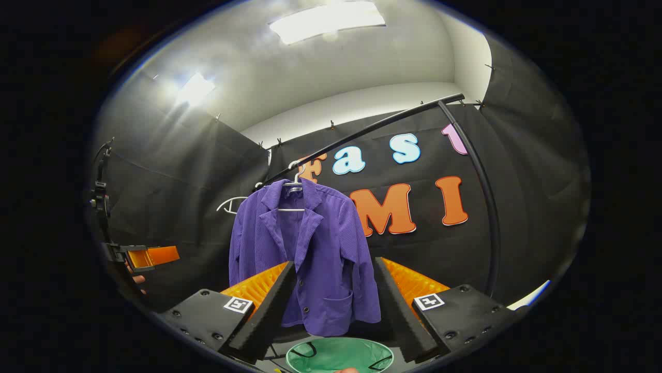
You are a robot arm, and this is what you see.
Operator: Camera-to-spot at pixel 253,143 range (feet)? Roughly is fine.
Robot: Approximately 4ft.
Operator: Could you estimate how far the spot at pixel 234,117 is from the camera (feet)? Roughly is fine.
Robot: Approximately 8ft.
Operator: Out of the spot at pixel 296,199 and the spot at pixel 250,134, which is closer in?
Robot: The spot at pixel 296,199.
Operator: Next, the distance between the spot at pixel 241,116 and the spot at pixel 284,130. Measure in feet. Roughly is fine.
Robot: Approximately 3ft.
Operator: Can you measure the spot at pixel 250,134 to the spot at pixel 253,143 (feet)? Roughly is fine.
Robot: Approximately 6ft.
Operator: Quick one: depth of the spot at pixel 284,130 (feet)? Roughly is fine.
Robot: Approximately 7ft.
Operator: I need to know if the spot at pixel 241,116 is closer than 4ft to the camera. True or false?
Robot: False.
